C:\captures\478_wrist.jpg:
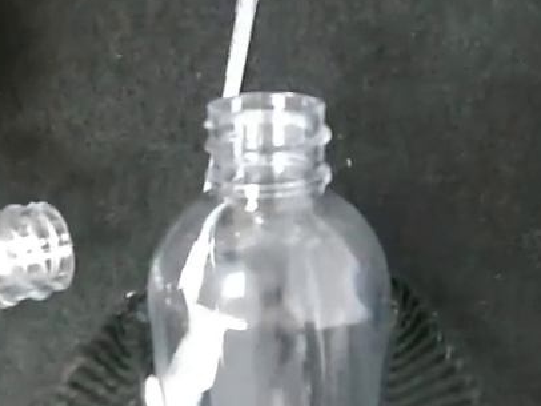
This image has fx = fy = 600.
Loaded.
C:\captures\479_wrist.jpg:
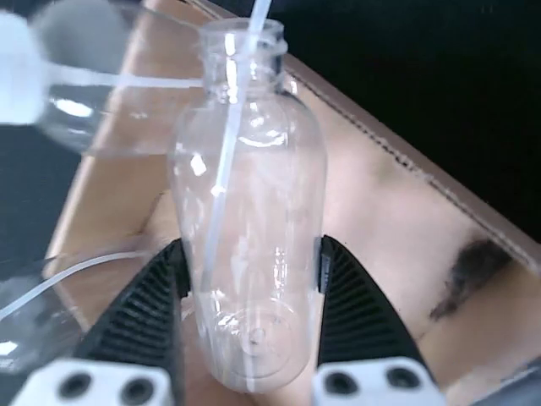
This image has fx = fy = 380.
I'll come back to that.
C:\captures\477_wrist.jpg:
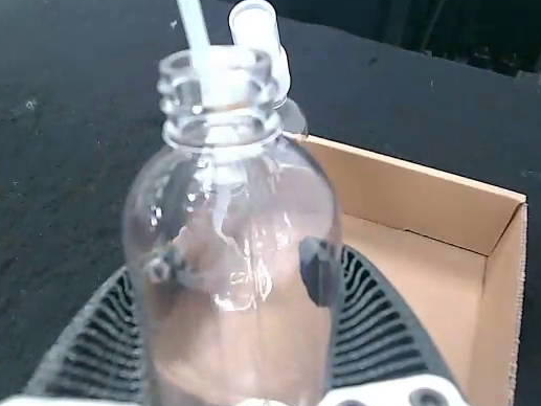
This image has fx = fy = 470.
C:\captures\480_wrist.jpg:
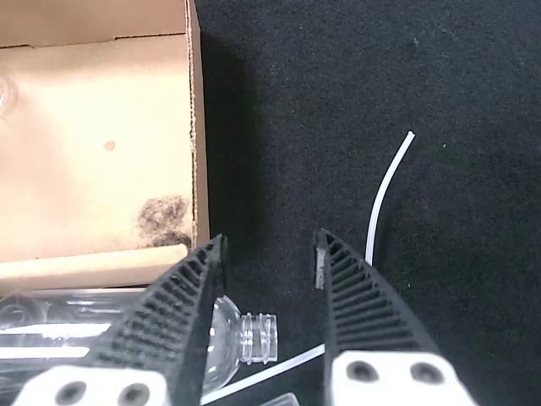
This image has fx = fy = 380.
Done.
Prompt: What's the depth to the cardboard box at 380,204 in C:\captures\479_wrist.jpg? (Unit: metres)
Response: About 0.161 m

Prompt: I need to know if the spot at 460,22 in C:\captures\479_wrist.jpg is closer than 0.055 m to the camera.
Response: No

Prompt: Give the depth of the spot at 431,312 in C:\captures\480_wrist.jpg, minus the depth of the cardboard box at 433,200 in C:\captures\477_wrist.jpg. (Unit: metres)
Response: -0.085 m

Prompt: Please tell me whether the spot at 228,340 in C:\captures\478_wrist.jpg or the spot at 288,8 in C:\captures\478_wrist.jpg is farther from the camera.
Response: The spot at 288,8 in C:\captures\478_wrist.jpg

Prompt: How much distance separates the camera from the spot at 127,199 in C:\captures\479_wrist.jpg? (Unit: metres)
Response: About 0.214 m

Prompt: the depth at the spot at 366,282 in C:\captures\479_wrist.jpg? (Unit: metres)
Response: About 0.108 m

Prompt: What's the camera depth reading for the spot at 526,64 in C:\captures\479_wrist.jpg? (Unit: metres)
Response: About 0.126 m

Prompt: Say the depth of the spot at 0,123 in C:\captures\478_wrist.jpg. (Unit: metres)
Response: About 0.142 m

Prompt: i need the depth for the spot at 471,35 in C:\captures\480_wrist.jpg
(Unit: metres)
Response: About 0.226 m

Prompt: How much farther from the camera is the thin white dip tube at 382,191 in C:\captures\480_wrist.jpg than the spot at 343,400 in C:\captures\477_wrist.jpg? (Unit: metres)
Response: 0.117 m

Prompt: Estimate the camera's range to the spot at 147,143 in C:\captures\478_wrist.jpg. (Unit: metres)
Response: About 0.141 m

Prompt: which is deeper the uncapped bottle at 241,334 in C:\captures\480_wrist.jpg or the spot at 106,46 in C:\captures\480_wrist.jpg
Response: The spot at 106,46 in C:\captures\480_wrist.jpg

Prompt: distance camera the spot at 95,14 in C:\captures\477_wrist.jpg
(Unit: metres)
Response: About 0.489 m

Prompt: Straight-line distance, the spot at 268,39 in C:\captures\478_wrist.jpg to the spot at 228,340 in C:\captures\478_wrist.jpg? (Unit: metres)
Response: About 0.069 m

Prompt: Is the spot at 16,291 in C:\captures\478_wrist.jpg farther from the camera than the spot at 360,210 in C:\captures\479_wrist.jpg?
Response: No

